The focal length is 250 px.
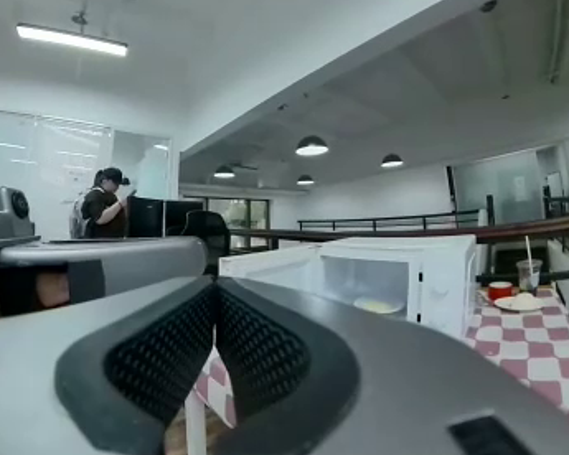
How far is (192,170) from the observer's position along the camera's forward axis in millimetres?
5601

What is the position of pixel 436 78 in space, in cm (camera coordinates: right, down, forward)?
(294.4, -249.1, 388.4)

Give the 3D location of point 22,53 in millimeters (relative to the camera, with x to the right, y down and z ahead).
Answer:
(-3509, -2197, 1600)

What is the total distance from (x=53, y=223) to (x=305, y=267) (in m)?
3.252

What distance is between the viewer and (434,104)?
4.885 m

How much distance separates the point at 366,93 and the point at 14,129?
5844mm

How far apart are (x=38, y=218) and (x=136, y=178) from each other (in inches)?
57.23

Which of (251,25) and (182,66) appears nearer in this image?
(251,25)

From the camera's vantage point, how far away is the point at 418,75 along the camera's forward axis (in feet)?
12.361

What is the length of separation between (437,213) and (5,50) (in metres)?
8.794

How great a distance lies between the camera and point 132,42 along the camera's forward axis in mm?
2378

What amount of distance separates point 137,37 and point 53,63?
1.328 m

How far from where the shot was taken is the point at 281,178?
6.984m

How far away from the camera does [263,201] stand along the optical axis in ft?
24.685

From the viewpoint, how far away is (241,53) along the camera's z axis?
2.269 m

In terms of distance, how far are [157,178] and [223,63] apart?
6.417 feet

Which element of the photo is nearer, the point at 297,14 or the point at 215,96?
the point at 297,14

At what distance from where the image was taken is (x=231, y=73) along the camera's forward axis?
8.003 feet

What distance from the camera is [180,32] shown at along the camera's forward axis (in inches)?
96.69

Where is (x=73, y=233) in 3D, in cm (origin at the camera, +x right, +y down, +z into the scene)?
(-169.8, 14.6, 161.2)

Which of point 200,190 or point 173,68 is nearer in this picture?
point 173,68
